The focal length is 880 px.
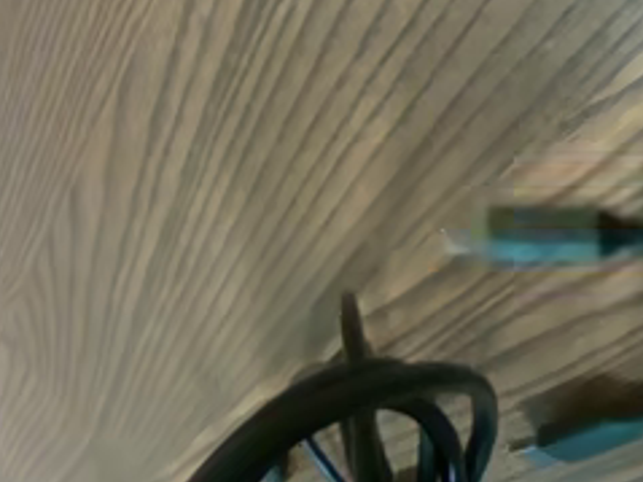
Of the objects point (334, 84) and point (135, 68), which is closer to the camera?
point (334, 84)

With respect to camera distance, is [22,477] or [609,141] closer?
[609,141]

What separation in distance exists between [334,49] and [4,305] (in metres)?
0.335

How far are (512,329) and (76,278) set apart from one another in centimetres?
26.0

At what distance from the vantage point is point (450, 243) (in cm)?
24.6

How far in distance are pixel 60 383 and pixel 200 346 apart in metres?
0.164

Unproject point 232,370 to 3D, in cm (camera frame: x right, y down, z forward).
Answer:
(-3.4, 5.3, 36.6)

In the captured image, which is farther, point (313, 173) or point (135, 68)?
point (135, 68)

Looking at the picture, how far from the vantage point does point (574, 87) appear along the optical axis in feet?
0.648

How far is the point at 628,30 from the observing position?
0.596 ft

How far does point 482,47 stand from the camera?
213 mm

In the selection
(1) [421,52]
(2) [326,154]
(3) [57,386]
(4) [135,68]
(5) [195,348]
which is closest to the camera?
(1) [421,52]

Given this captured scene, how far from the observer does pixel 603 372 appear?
22.2 centimetres

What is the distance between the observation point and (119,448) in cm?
48.9

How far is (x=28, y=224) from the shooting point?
45.5cm

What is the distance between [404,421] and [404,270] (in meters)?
0.060

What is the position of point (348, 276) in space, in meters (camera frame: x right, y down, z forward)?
(0.010, 0.011, 0.287)

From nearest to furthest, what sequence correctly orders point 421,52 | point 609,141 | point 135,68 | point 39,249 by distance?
point 609,141
point 421,52
point 135,68
point 39,249

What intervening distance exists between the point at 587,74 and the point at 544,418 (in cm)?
10.3

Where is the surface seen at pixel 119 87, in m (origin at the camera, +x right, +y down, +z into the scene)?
(-0.071, -0.056, 0.345)

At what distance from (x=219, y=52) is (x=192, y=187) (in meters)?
0.060

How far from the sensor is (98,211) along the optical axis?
1.305 feet

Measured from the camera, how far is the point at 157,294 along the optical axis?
38.8cm
